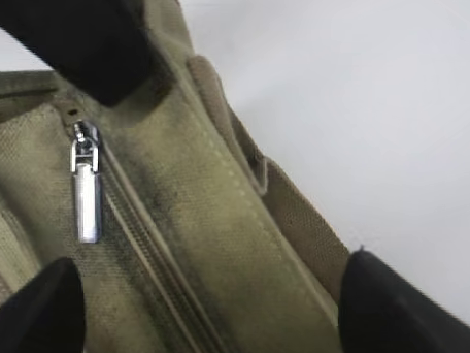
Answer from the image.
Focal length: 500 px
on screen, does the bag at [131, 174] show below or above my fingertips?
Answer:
The bag at [131, 174] appears above the fingertips in the frame.
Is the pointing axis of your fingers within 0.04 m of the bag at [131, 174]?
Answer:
Yes
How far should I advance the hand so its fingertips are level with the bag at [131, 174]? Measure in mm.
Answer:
About 48 mm along the axis.
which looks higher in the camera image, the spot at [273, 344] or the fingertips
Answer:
In the camera image, the fingertips appear higher than the spot at [273, 344].
